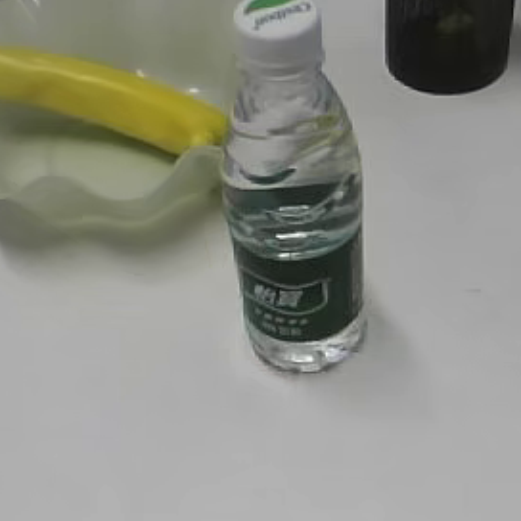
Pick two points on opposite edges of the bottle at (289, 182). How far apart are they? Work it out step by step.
True size ≈ 5.5 cm
Edge pixels: (222, 184), (360, 181)
Size in pixels = √((360 − 222)² + (184 − 181)²) = 138 px
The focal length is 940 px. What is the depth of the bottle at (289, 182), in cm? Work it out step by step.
Depth = focal length × true size / size in pixels = 940 × 5.5 / 138 = 37.5 cm
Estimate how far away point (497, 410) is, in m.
0.432
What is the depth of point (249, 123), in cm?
35.4
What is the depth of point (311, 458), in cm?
42.0
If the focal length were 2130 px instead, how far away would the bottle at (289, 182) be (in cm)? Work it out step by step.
Depth = focal length × true size / size in pixels = 2130 × 5.5 / 138 = 84.9 cm
